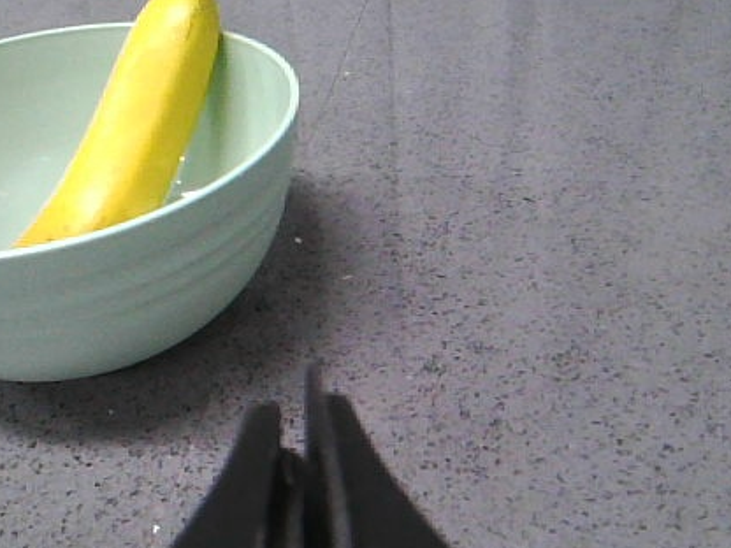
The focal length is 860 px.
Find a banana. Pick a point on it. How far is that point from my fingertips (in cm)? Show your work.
Where the fingertips would meet: pixel (306, 468), depth ≈ 11.7 cm
Banana: pixel (123, 164), depth ≈ 37.0 cm
Forward = object depth − fingertip depth = 37.0 − 11.7 = 25.3 cm
Right of the fingertips ≈ -7.2 cm
Down from the fingertips ≈ -6.0 cm
Distance = √(forward² + right² + down²) = √(25.3² + (-7.2)² + (-6.0)²) = 27.0 cm
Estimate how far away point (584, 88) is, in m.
0.54
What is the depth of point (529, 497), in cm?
28.5
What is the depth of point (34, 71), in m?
0.42
